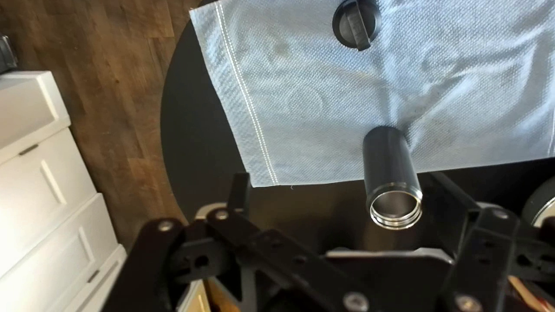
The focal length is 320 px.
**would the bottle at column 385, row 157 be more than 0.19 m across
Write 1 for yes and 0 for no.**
0

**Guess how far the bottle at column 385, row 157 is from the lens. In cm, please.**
53.7 cm

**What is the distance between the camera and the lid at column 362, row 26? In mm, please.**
471 mm

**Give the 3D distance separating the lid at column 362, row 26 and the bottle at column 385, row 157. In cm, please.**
21.4 cm

